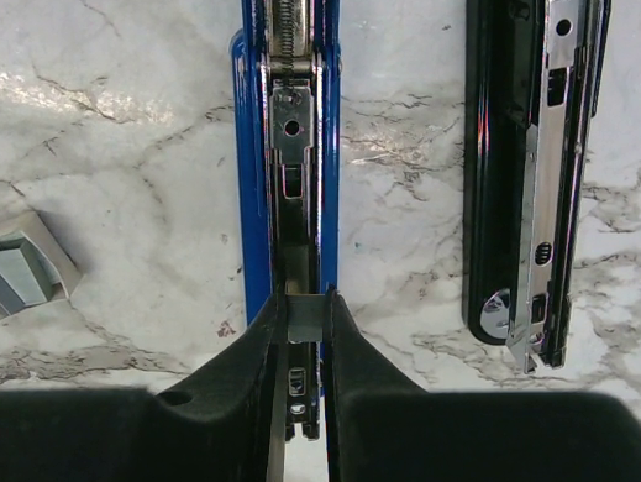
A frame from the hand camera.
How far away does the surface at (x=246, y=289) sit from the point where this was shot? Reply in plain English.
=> Roughly 7.3 in from the viewpoint.
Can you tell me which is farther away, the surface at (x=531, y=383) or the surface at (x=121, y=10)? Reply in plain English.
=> The farther one is the surface at (x=531, y=383).
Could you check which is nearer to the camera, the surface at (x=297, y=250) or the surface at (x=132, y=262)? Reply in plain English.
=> The surface at (x=297, y=250) is closer.
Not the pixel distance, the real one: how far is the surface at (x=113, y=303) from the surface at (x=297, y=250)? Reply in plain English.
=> They're about 3.4 in apart.
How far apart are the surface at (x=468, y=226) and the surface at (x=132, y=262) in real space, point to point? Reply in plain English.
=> Close to 4.9 in.
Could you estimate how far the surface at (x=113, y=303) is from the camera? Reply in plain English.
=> Somewhere near 7.3 in.
